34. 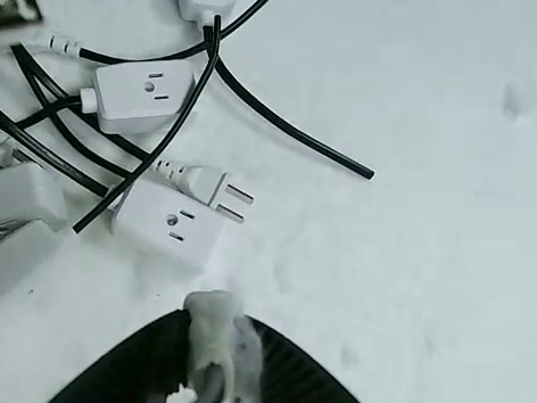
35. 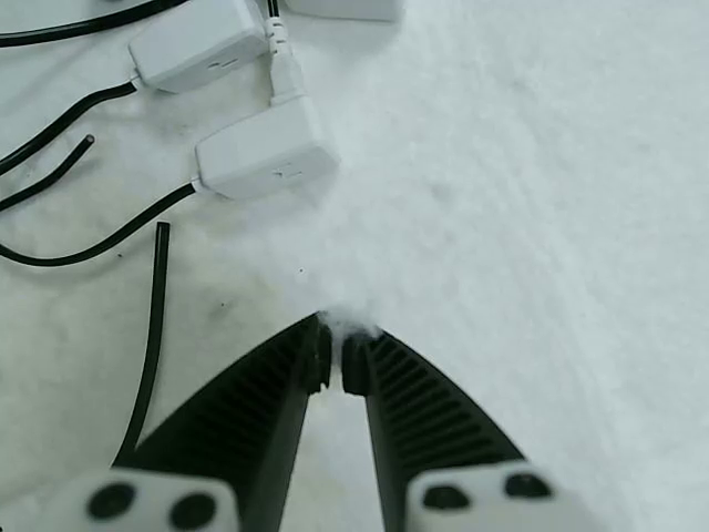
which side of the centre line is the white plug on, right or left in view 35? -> left
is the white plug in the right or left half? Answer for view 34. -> left
